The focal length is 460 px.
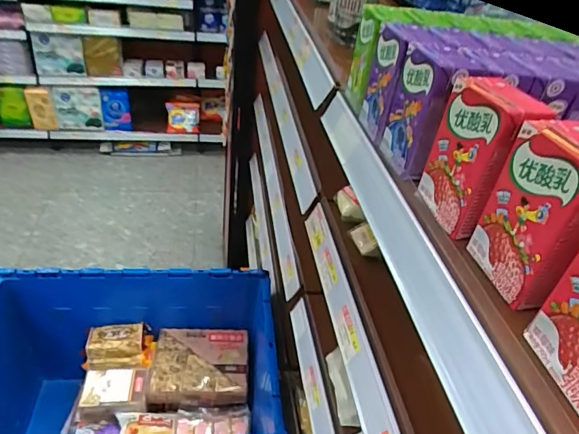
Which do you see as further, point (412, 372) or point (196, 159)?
point (196, 159)

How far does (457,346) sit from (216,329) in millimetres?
756

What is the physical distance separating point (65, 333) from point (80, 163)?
1.77 m

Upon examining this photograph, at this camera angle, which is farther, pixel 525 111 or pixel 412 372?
pixel 412 372

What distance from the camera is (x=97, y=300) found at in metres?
1.03

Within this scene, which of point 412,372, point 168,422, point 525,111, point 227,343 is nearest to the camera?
point 525,111

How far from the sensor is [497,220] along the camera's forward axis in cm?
31.7

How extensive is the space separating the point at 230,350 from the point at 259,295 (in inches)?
5.78

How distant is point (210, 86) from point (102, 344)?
6.937ft

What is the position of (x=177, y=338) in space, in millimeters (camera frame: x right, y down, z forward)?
(-266, 289, 1083)

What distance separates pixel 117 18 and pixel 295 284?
1.90 m

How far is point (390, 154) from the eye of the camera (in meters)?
0.45

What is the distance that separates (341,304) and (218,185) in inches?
85.51

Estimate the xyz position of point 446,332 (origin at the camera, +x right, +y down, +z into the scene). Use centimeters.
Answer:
(15.6, 11.5, 45.5)

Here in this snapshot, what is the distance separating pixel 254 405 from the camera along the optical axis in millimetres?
1020

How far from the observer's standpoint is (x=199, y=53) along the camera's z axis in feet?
8.29

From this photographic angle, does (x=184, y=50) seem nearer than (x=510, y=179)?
No

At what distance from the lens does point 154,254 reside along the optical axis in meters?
2.25

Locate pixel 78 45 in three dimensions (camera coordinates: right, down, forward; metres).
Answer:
(-1.042, -0.847, 2.252)

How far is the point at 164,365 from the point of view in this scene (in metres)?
1.03

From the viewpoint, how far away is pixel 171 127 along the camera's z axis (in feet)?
9.03

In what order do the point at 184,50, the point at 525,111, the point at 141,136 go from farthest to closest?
the point at 141,136 > the point at 184,50 > the point at 525,111

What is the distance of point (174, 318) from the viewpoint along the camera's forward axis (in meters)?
1.09
